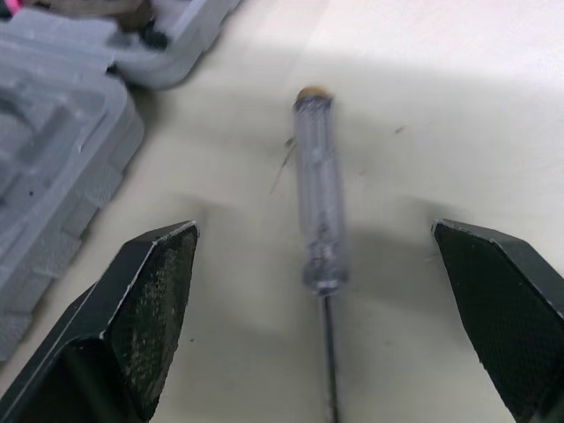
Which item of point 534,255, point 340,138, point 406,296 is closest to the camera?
point 534,255

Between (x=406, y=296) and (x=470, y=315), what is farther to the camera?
(x=406, y=296)

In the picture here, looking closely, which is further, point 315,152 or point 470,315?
point 315,152

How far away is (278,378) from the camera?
0.324 feet

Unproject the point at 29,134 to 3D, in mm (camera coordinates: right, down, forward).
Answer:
(-92, -28, 126)

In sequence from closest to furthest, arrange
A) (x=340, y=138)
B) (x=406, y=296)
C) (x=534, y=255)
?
1. (x=534, y=255)
2. (x=406, y=296)
3. (x=340, y=138)

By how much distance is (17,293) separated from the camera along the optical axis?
0.328ft

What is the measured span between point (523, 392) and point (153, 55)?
0.14m

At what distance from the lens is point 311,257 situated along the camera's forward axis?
0.10 meters

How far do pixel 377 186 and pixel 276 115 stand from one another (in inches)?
1.88

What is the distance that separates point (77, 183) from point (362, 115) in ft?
0.33

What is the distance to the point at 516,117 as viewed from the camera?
125 mm

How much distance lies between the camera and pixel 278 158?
12.7 cm

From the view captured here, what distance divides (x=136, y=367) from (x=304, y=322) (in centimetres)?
5.5

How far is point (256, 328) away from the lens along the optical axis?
0.11 meters

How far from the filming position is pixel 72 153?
110mm

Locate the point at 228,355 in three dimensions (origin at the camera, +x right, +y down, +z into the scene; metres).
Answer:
(-0.016, 0.043, 0.102)

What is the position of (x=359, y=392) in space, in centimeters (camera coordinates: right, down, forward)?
(2.1, 5.0, 9.4)

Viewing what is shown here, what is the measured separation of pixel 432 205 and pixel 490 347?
0.05 metres

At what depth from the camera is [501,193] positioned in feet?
0.38

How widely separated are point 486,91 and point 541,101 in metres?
0.02

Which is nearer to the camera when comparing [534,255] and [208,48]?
[534,255]

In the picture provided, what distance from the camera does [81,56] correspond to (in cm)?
12.9
